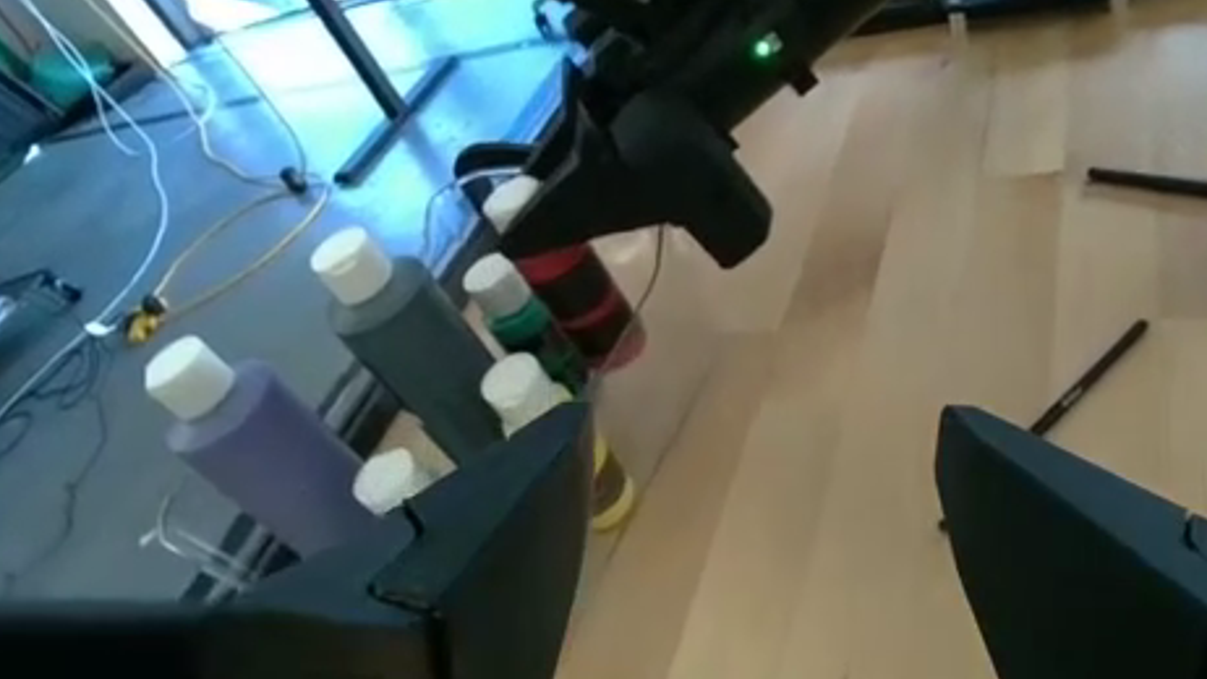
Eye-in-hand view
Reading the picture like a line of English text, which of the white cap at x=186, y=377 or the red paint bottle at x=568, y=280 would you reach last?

the red paint bottle

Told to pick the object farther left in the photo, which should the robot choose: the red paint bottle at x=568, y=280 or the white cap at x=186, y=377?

the white cap

